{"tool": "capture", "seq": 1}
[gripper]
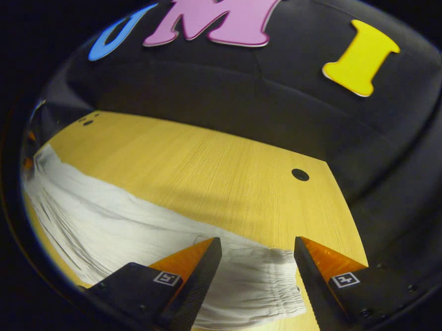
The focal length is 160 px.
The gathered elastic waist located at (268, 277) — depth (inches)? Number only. 5.8
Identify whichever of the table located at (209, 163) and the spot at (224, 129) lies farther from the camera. spot at (224, 129)
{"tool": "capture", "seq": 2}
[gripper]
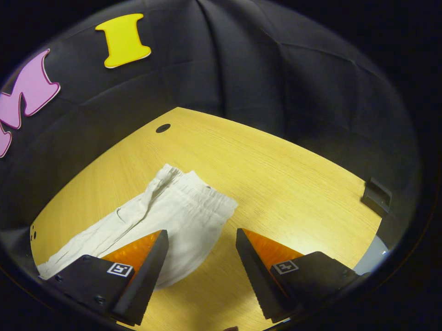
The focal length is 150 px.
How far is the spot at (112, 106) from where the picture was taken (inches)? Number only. 14.3
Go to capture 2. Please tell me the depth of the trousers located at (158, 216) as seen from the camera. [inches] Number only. 7.9
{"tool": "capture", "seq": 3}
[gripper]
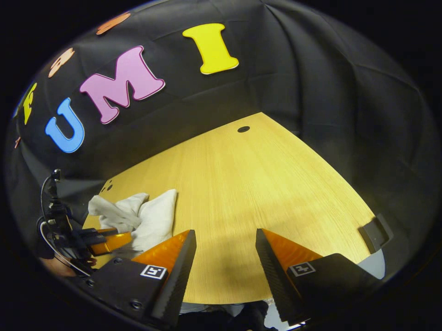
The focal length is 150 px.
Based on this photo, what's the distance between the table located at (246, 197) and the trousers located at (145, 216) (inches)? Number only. 11.4
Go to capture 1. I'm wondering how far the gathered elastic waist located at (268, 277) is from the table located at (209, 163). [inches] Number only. 11.3
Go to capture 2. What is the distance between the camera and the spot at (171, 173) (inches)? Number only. 9.6
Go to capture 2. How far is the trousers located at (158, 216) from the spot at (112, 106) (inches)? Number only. 17.7
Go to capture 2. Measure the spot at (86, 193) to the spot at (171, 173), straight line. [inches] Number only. 11.5
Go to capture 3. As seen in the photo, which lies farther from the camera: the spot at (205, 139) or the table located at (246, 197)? spot at (205, 139)
